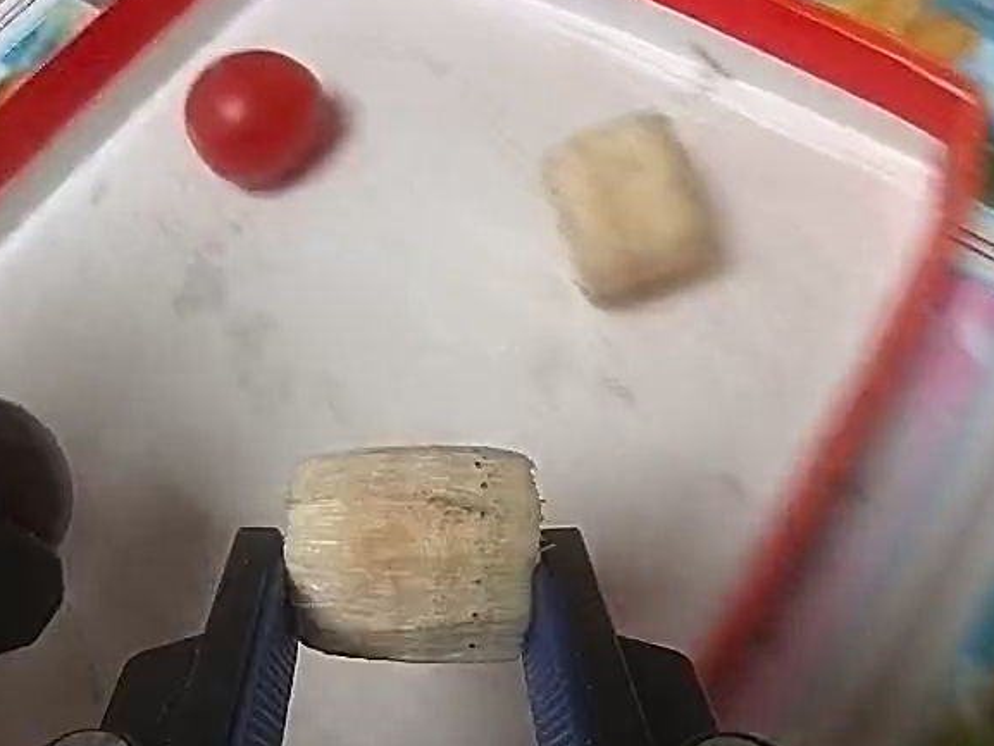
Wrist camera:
Suppose scene points in front of the lens get negative z values. Which object's z is the minimum of the two, the beige cork-like chunk or the pale ridged block near <631, 209>? the pale ridged block
If you extend the line from the beige cork-like chunk through the small red tomato near <255, 118> beyond the small red tomato near <255, 118>, does it keep heading left or right horizontally? left
Splitting the picture with one vertical line so the small red tomato near <255, 118> and the pale ridged block near <631, 209> land on different sides, which side gets the small red tomato near <255, 118>: right or left? left
Reading this image like a line of English text, which would you reach first, the pale ridged block near <631, 209> or the beige cork-like chunk? the beige cork-like chunk
To get the pale ridged block near <631, 209> sharp after focusing on the beige cork-like chunk, would the focus have to move closer in? no
